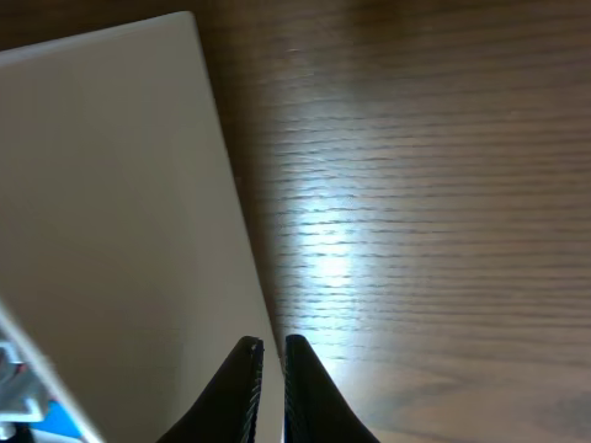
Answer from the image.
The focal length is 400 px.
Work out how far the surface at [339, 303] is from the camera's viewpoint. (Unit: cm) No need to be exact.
Roughly 18 cm.

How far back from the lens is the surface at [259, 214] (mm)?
Around 161 mm.

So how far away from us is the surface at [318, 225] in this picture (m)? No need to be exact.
Its depth is about 0.16 m.

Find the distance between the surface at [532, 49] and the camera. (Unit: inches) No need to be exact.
That's 5 in.

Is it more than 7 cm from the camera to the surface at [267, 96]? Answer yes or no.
yes

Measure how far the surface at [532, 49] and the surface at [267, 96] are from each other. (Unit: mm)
roughly 81 mm

